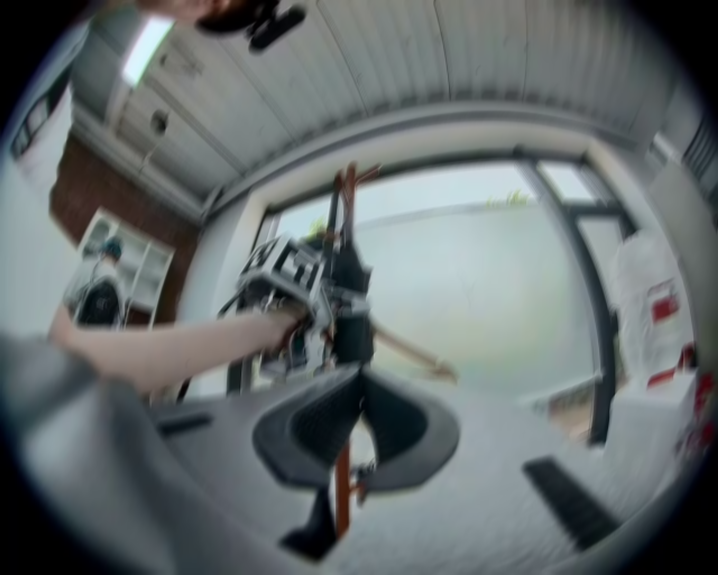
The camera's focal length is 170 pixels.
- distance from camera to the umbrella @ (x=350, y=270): 0.332 metres
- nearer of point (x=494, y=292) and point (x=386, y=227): Point (x=494, y=292)
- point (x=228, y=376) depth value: 1.078 metres
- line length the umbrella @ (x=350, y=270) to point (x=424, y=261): 0.796 metres
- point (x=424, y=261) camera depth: 1.003 metres
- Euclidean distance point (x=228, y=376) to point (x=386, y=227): 1.741 metres
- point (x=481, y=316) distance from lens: 0.788 metres
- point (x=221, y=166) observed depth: 1.399 metres
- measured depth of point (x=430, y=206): 1.138 metres
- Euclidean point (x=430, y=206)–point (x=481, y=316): 0.836 metres
